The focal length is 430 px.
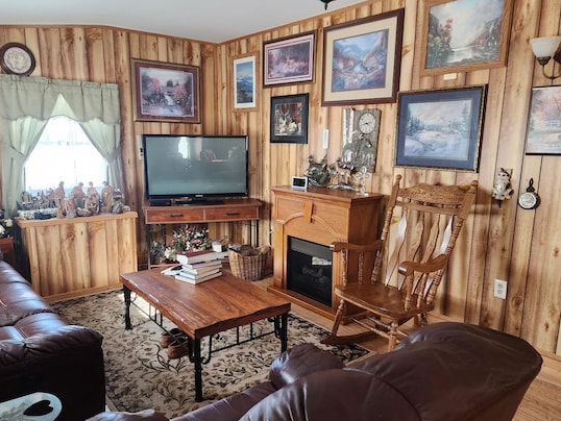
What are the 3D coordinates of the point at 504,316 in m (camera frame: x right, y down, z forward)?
(1.49, 0.71, 2.84)

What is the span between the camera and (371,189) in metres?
3.61

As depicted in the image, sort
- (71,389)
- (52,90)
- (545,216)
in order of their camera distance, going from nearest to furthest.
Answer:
(71,389) → (545,216) → (52,90)

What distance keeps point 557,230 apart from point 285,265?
2180 millimetres

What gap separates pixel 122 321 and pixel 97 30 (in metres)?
2.92

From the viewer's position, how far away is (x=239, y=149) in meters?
4.70

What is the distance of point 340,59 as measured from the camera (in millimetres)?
3763

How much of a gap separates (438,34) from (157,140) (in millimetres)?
2784

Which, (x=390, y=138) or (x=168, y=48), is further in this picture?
(x=168, y=48)

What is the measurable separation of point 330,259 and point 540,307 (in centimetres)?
151

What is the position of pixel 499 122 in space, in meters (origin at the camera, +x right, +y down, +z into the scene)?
(1.42, -0.57, 2.80)

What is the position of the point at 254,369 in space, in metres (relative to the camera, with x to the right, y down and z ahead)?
(-0.16, 1.00, 2.64)

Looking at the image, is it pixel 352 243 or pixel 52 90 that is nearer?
pixel 352 243

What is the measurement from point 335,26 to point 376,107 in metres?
0.86

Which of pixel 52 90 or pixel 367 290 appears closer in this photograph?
pixel 367 290

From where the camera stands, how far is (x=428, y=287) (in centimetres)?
281

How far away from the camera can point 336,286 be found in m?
3.21

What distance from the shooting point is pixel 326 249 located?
3559 millimetres

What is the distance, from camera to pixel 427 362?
84 centimetres

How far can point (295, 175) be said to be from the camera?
435cm

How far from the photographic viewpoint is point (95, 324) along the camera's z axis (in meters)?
3.24

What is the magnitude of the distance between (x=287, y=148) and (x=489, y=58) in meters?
2.10

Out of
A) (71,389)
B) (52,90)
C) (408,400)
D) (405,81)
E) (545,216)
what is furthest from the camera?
(52,90)
